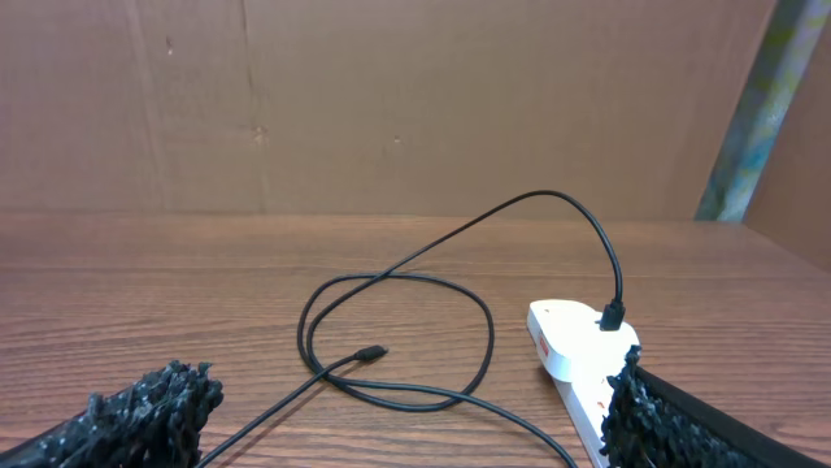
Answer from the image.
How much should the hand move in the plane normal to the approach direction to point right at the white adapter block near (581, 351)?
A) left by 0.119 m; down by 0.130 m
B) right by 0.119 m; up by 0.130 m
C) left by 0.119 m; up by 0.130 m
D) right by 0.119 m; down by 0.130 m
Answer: D
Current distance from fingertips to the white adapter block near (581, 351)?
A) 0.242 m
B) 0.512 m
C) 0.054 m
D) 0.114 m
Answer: A
